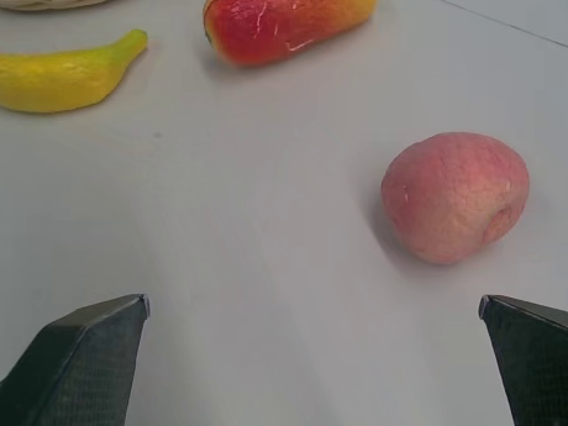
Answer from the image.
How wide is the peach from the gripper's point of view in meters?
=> 0.058 m
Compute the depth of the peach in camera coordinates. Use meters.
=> 0.198 m
